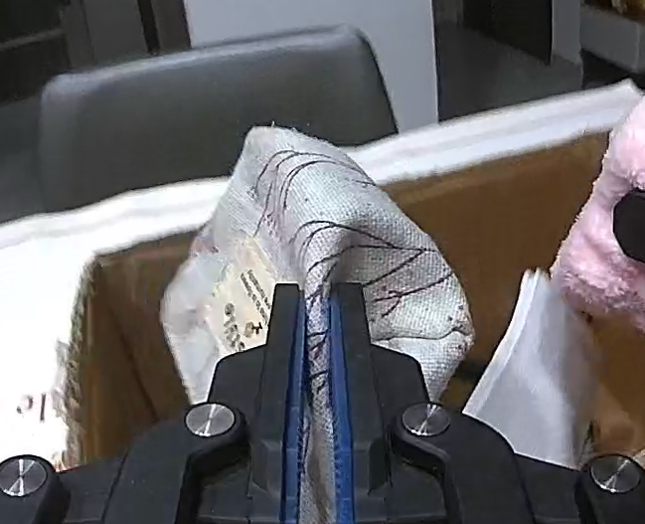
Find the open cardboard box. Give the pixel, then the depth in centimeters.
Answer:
[503, 187], 24.5 cm
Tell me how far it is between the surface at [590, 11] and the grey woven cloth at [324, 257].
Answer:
about 259.1 cm
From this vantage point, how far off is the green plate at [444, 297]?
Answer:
green plate not visible
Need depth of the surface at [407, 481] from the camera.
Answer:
about 7.9 cm
